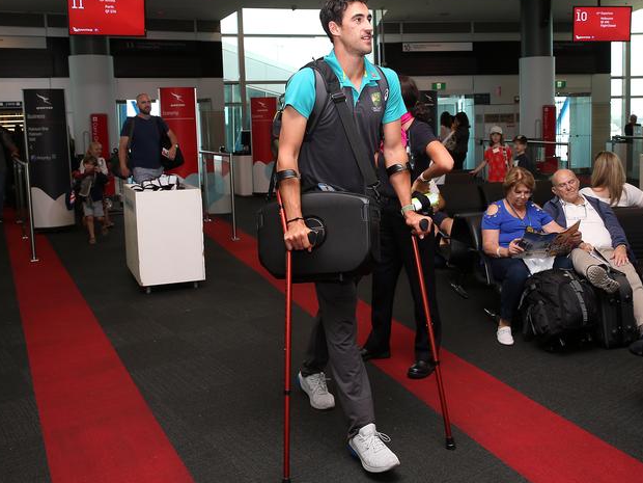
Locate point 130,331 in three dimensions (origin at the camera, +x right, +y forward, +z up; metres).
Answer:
(-1.35, 5.26, -0.63)

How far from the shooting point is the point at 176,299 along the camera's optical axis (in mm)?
6228

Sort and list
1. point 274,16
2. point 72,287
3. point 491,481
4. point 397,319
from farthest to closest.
point 274,16 → point 72,287 → point 397,319 → point 491,481

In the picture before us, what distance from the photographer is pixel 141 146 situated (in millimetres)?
7833

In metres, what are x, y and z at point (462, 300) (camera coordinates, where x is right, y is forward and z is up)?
(1.11, 5.91, -0.47)

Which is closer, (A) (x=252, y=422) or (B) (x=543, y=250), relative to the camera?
(A) (x=252, y=422)

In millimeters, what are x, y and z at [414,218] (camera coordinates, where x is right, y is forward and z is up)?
(373, 3002, 92)

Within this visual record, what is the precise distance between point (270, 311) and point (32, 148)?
5.77 metres

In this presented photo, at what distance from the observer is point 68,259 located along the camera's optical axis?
8329mm

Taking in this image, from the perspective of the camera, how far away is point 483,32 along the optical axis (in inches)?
825

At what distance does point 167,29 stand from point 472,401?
55.5 feet

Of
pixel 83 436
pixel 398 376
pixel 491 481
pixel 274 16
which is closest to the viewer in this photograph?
pixel 491 481

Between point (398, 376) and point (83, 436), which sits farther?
point (398, 376)

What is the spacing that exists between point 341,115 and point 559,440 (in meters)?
1.70

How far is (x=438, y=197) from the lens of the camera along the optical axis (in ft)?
13.1

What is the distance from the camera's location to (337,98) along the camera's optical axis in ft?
9.34

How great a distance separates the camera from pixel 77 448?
10.9ft

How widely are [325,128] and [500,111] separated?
19.1 meters

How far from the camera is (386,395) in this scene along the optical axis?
3.82m

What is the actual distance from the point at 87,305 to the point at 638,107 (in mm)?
20390

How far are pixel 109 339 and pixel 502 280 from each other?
268cm

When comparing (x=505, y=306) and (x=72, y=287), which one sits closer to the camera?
(x=505, y=306)

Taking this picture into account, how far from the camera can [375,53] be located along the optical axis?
20.8 meters
